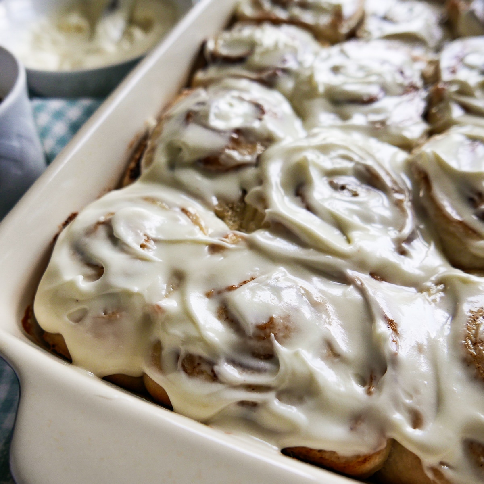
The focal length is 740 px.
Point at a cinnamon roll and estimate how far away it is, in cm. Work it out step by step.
Pixel: (345, 205)
Edge pixels: (266, 153), (439, 266)
Apparent span = √((439 - 266)² + (266 - 153)²) = 207 px
Physical span ≈ 8.0 cm
Depth = focal length × physical span / apparent span = 740 × 8.0 / 207 = 28.6 cm
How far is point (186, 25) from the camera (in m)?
0.370
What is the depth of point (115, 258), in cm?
26.9
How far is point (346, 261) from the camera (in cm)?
27.0
